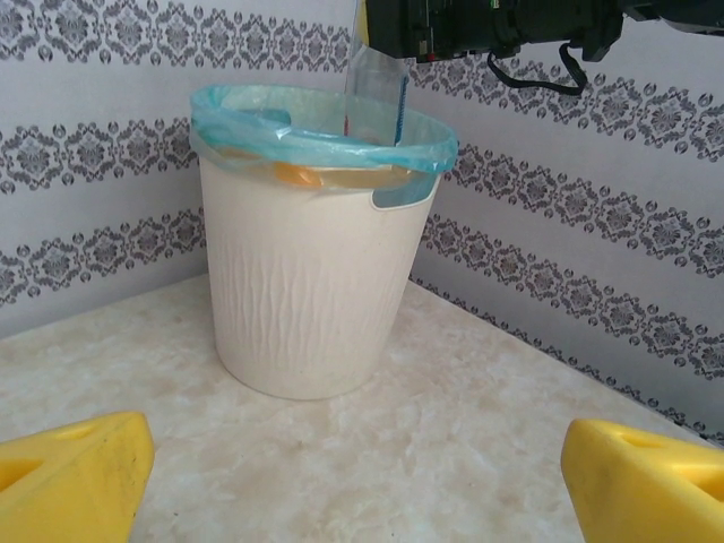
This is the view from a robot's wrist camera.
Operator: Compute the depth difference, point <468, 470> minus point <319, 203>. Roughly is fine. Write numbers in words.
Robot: Ninety millimetres
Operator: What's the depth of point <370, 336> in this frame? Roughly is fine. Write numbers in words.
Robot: Four hundred ninety-four millimetres
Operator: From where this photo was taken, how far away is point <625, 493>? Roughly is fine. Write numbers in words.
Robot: Seventy-four millimetres
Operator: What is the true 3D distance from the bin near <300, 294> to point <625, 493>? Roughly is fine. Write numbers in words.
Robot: Three hundred sixty-three millimetres
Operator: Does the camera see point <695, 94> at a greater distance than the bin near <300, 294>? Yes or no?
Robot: Yes
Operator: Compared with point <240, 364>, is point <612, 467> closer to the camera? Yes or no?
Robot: Yes
